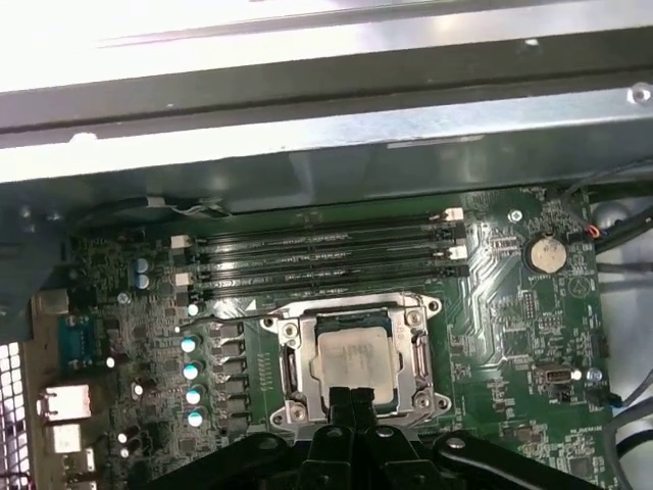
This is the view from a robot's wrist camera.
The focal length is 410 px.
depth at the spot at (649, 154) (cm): 18.3
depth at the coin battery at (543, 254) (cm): 22.4
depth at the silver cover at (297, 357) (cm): 22.4
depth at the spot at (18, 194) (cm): 14.4
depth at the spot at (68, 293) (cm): 20.9
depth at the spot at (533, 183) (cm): 22.7
